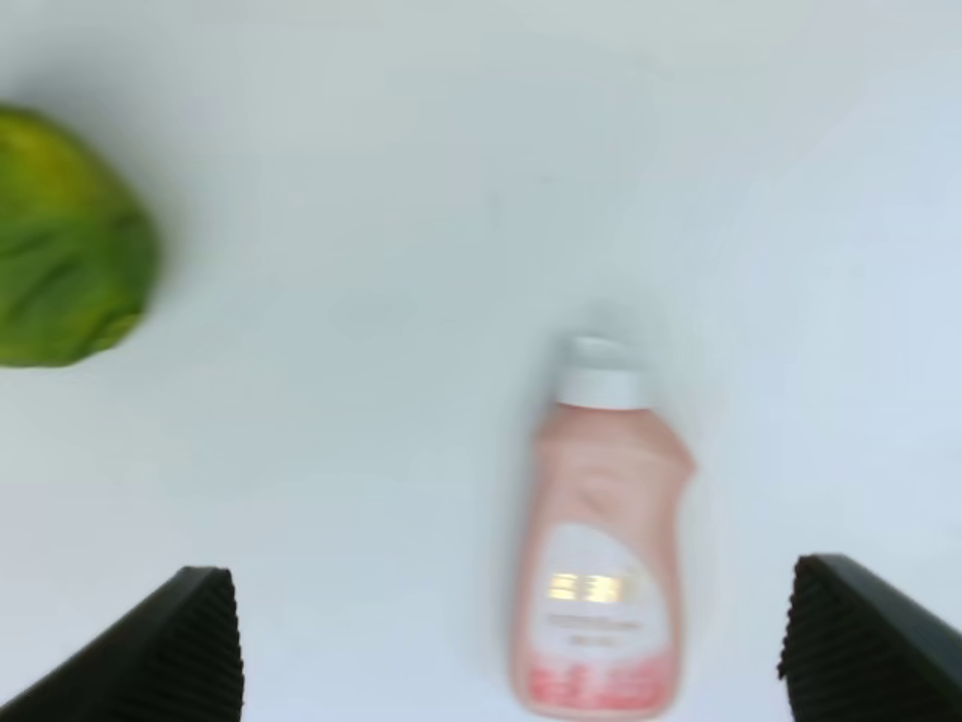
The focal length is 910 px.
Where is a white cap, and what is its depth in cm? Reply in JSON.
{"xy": [598, 376], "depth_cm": 27.6}
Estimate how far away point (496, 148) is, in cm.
27.9
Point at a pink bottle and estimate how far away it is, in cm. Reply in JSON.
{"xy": [598, 605], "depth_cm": 27.0}
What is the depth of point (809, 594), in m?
0.106
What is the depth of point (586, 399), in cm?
27.4
